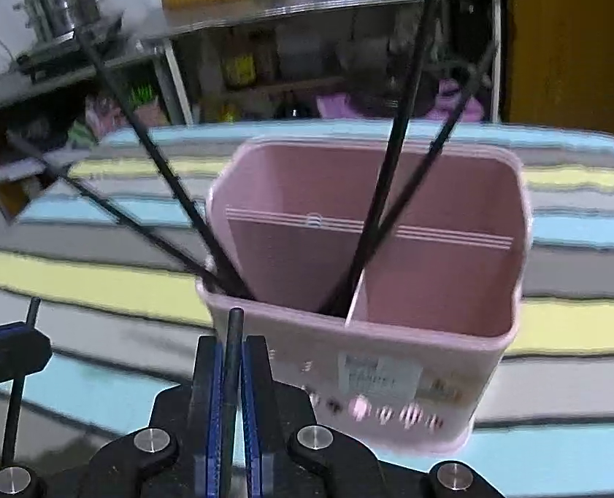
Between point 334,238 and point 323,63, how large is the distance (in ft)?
4.77

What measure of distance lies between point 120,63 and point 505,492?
1227 mm

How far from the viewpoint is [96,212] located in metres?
0.45

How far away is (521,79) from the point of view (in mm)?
1412

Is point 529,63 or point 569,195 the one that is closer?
point 569,195

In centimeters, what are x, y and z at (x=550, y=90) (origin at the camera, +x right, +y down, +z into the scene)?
(95.4, -58.0, 145.7)

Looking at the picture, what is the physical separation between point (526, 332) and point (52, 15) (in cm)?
140.6

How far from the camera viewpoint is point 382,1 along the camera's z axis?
3.638 ft

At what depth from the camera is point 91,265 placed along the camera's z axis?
0.39 m

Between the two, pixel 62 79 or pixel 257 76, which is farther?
pixel 257 76

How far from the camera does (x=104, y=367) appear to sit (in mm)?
302

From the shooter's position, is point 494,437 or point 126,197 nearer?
point 494,437

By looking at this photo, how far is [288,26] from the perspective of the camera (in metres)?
1.42

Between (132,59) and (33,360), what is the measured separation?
1.13m

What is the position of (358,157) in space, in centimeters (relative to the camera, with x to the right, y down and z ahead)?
(2.8, -4.9, 23.9)

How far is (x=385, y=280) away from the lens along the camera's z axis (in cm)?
22.1

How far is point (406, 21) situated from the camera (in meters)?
1.43

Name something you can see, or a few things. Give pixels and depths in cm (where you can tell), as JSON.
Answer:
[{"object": "striped table", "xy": [594, 332], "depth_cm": 27.6}, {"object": "pink holder", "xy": [375, 324]}]
